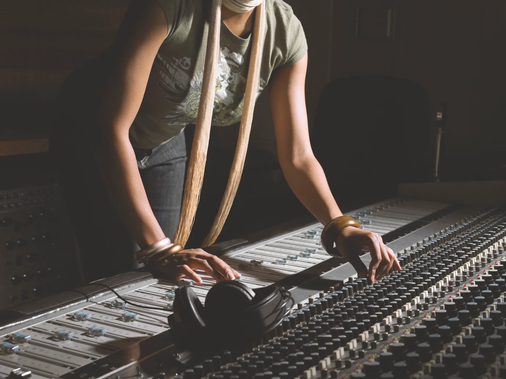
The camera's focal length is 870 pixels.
Q1. In three-dimensional space, how far apart are the gold bangle bracelet near (335, 232) and the surface at (83, 180) in metres? Return JSON.
A1. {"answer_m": 0.75}

Q2. In three-dimensional space, how far apart are the black headphones near (226, 315) and the headphone ear cup near (227, 299) in metres? Return JSON.
A2. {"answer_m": 0.03}

Q3. In three-dimensional space, how far apart are the surface at (103, 132) and the surface at (203, 5) in metres? Return JSON.
A3. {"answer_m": 0.35}

